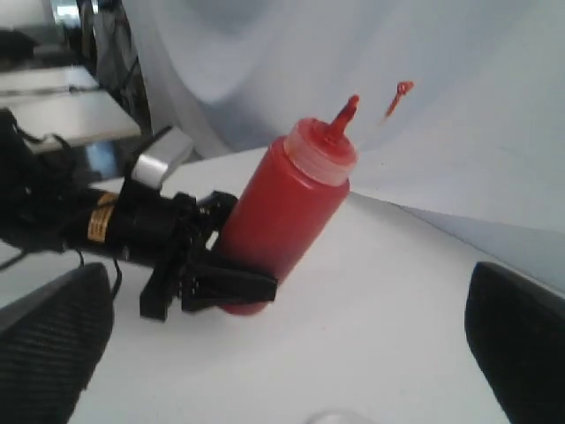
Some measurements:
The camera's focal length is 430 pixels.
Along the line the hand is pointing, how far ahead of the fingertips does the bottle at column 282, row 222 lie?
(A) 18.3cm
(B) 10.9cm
A
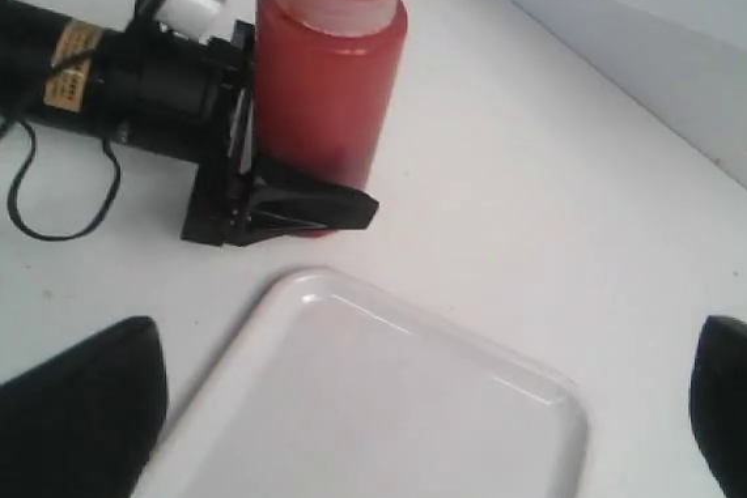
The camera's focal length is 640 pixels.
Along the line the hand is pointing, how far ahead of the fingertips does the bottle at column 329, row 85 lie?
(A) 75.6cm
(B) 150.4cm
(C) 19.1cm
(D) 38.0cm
C
